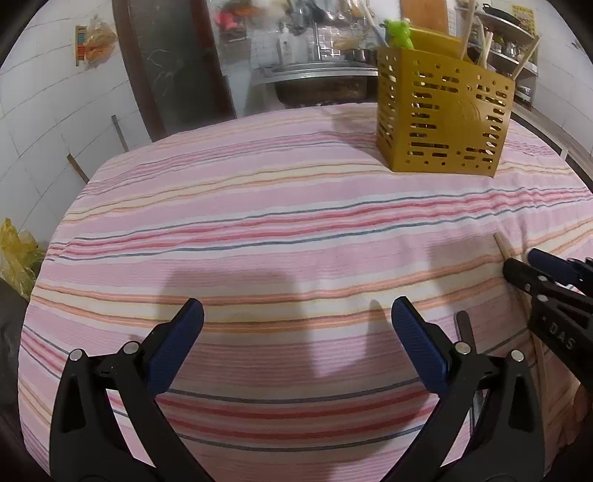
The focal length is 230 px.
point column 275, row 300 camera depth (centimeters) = 13.7
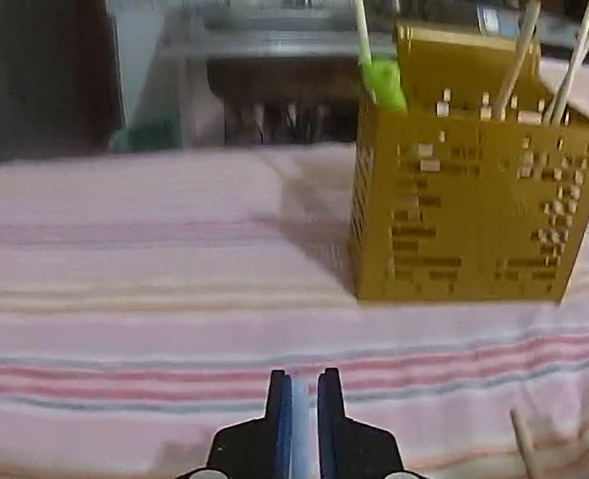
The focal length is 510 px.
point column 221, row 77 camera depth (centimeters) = 109.9
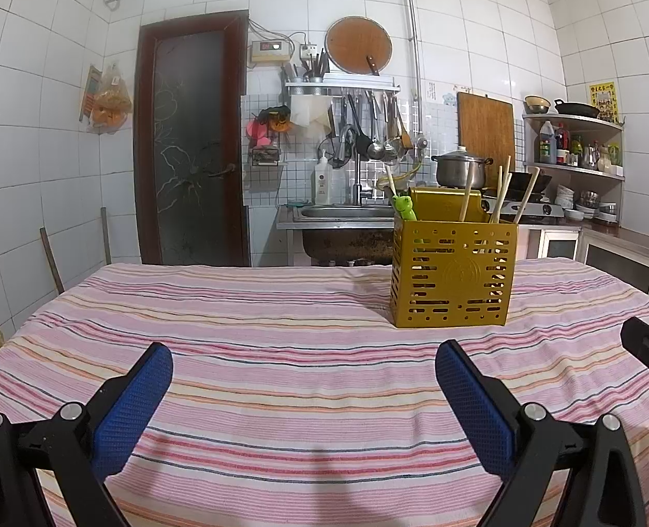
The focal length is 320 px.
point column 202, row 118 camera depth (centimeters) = 149.4
